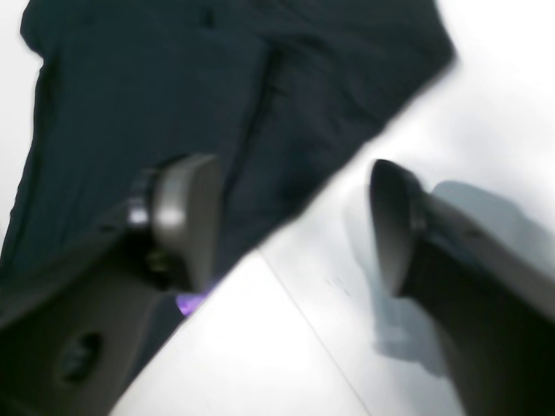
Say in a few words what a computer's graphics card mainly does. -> Renders images for display
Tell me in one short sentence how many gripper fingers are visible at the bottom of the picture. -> There are two gripper fingers.
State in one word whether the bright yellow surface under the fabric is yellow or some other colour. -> White
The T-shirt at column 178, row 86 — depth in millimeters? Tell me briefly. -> Close to 272 mm.
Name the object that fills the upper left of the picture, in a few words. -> A dark piece of fabric
